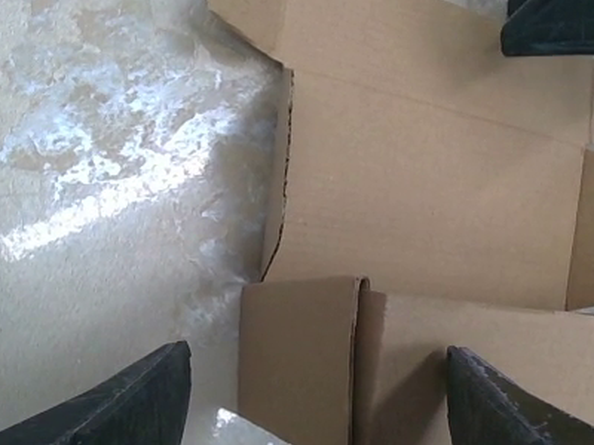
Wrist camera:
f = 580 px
**Give the depth of the point at <3, 54> relative to the camera. Tell me briefly.**
Around 208 mm.

**Range to the point at <324, 236>? Tell me briefly.**
About 237 mm from the camera.

**Say which is more distant from the camera: the point at <321, 294> or the point at <48, 244>. Tell me briefly.**
The point at <48, 244> is the farther one.

**Now find how far the point at <48, 244> is from the point at <183, 86>. Tell me briefly.**
Estimated: 77 mm.

**how far is it the point at <164, 169> to the point at <55, 135>
Tell me briefly.**
approx 38 mm

